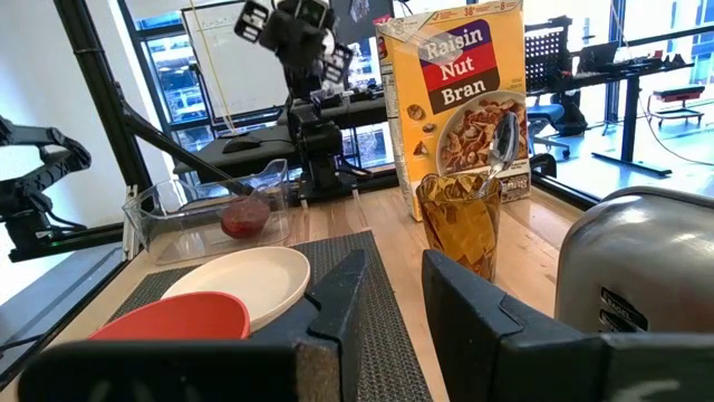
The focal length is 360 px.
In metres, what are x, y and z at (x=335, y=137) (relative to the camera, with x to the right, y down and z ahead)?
(-0.057, -0.128, 0.730)

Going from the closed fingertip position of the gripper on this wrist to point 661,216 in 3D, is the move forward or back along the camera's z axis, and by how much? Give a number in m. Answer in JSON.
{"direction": "forward", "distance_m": 0.022}

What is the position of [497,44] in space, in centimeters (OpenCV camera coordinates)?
(19.6, -23.0, 52.8)

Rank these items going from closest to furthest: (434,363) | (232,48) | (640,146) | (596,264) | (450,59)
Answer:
(596,264), (434,363), (450,59), (232,48), (640,146)

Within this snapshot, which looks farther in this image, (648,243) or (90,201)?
(90,201)

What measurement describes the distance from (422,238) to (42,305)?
3.02 meters

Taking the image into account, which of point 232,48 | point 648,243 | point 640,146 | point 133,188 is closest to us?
point 648,243

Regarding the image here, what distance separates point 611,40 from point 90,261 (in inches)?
183.19

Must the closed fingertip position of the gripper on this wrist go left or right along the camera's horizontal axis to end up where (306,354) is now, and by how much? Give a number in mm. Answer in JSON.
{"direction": "left", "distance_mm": 17}

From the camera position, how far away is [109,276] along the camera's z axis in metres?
0.59

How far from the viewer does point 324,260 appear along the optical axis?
521 mm

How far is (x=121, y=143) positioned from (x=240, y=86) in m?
2.91

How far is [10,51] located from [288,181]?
11.422 ft

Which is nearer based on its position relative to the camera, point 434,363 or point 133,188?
point 434,363

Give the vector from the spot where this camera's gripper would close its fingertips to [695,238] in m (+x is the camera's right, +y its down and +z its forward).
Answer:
(0.098, -0.006, 0.008)

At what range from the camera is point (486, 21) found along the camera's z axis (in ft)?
1.69

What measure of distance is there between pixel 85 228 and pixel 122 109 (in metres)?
0.30

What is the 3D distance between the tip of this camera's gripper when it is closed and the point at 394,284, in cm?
34.0

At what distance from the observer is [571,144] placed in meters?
3.98

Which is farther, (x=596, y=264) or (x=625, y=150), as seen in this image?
(x=625, y=150)

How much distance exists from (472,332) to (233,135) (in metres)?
1.60

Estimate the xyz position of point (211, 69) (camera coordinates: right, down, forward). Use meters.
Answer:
(-1.364, -1.179, 3.227)

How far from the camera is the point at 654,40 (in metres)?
2.84

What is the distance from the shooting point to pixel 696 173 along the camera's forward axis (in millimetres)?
2785

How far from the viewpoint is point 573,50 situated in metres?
2.42

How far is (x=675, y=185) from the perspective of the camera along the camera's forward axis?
8.315 ft

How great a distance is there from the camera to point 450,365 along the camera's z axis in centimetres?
8.2
